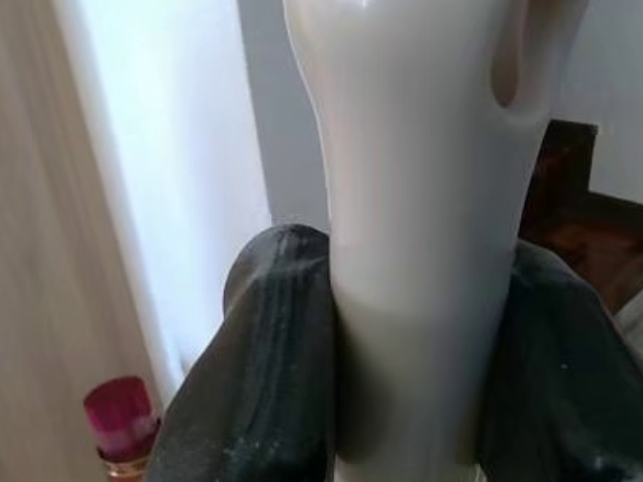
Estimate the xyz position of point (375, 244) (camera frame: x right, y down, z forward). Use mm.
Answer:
(6, 0, 67)

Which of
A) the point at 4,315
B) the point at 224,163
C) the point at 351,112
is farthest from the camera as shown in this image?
the point at 4,315

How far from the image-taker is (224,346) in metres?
0.068

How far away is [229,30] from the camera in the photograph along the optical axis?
2.013 feet

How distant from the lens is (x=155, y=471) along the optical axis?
0.209 ft

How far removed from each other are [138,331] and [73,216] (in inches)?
9.82

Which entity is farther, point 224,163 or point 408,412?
point 224,163

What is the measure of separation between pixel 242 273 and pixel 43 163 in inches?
38.19

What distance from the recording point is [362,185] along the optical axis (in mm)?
65

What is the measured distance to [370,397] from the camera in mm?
77

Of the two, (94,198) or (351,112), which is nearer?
(351,112)

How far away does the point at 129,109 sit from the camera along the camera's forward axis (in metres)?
0.853

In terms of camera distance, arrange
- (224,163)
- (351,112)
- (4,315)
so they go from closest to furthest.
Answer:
1. (351,112)
2. (224,163)
3. (4,315)

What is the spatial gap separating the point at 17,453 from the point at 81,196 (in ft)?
1.363

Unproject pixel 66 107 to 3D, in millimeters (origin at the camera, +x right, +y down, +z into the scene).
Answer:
(-358, -189, 960)

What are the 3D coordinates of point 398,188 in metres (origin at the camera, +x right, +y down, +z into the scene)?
(0.007, -0.005, 0.064)

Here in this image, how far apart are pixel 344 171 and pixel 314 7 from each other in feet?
0.052

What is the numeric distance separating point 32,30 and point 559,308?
3.179 feet

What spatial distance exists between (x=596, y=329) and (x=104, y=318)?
1117 millimetres

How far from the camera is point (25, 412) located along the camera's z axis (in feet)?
3.511

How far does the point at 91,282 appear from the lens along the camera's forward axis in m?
1.076

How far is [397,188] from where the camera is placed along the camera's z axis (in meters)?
0.064
